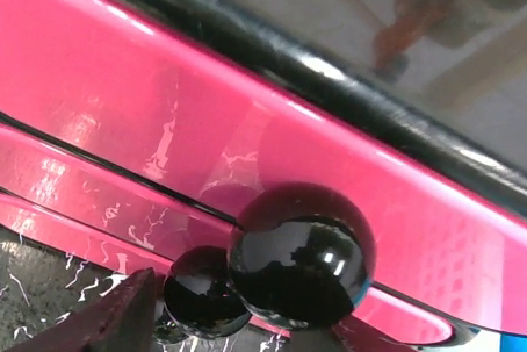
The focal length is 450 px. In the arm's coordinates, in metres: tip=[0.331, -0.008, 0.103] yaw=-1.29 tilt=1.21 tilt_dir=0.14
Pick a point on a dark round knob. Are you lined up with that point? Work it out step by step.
Dark round knob: pixel (301, 256)
Going straight down, the gripper lands at: (223, 287)
Gap right in the picture ≈ -0.010 m, after correcting for the viewing angle (in raw pixels, the point is right of the landing spot)
Gap up in the picture ≈ -0.006 m, after correcting for the viewing angle (in raw pixels, the point is above the landing spot)
Picture right, in the arm's axes = (cos(yaw), sin(yaw)) = (cos(-1.29), sin(-1.29)) = (0.277, -0.961)
Picture up, in the arm's axes = (-sin(yaw), cos(yaw)) = (0.961, 0.277)
Move = gap right · picture right + gap up · picture up = -0.010 · (0.277, -0.961) + (-0.006) · (0.961, 0.277) = (-0.009, 0.008) m
Target = tip + move = (0.331, -0.008) + (-0.009, 0.008) = (0.322, 0.000) m
Length of the move = √((-0.009)² + 0.008²) = 0.012 m
Lined up (within 0.02 m)? 0.012 < 0.02, so yes
